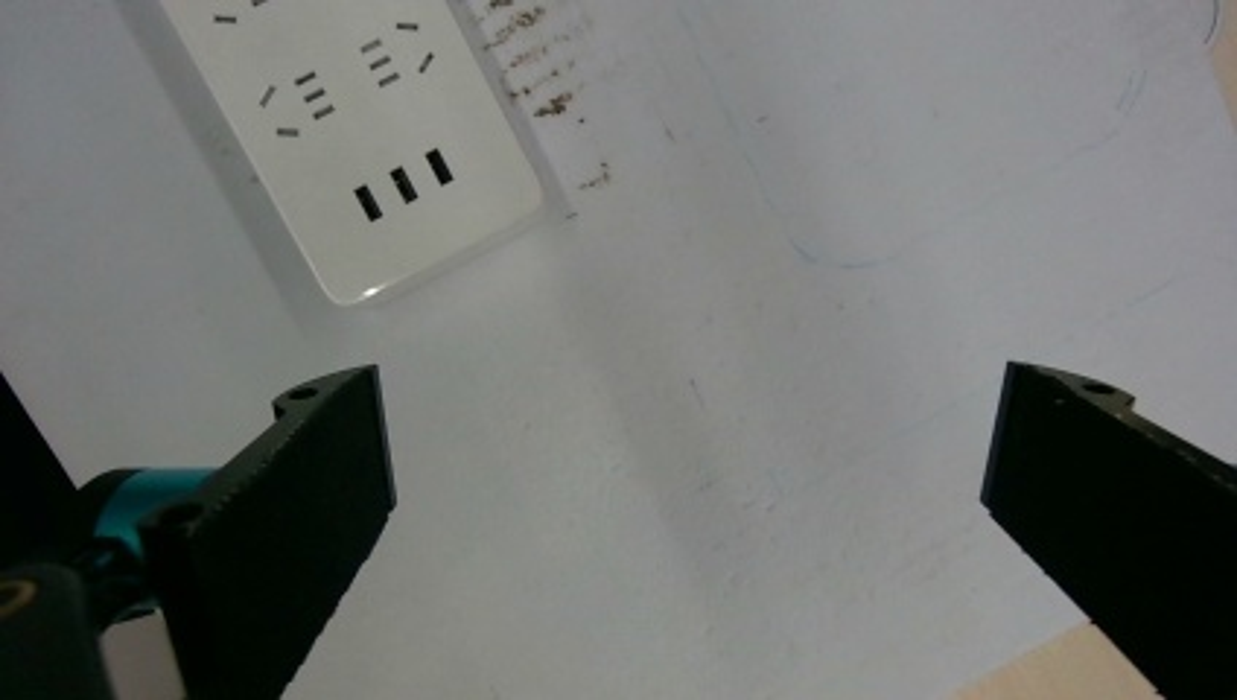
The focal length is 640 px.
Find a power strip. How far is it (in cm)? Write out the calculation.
Position in the image: (354, 94)
Edge pixels: (253, 162), (465, 43)
Span in pixels = √((465 − 253)² + (162 − 43)²) = 243 px
Physical span ≈ 8.4 cm
Depth = focal length × physical span ÷ span in pixels = 640 × 8.4 ÷ 243 = 22.1 cm
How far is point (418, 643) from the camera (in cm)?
26.3
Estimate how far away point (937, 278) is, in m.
0.27
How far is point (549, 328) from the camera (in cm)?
25.8
